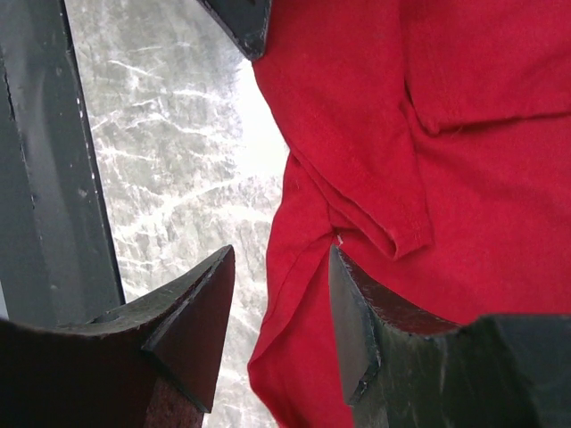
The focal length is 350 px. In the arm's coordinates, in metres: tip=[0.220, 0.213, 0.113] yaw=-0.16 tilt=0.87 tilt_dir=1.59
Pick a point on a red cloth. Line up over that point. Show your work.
Red cloth: at (437, 174)
Going straight down, the gripper lands at: (315, 235)
Offset right in the picture ≈ 0.078 m
Offset up in the picture ≈ 0.041 m
Picture right, in the arm's axes = (cos(yaw), sin(yaw)) = (cos(-0.16), sin(-0.16)) = (0.987, -0.159)
Picture up, in the arm's axes = (-sin(yaw), cos(yaw)) = (0.159, 0.987)
Move = offset right × picture right + offset up × picture up = 0.078 × (0.987, -0.159) + 0.041 × (0.159, 0.987) = (0.084, 0.028) m
Target = tip + move = (0.220, 0.213) + (0.084, 0.028) = (0.304, 0.241) m
Length of the move = √(0.084² + 0.028²) = 0.089 m
Lined up to begin with (within 0.02 m)? 0.089 ≥ 0.02, so no
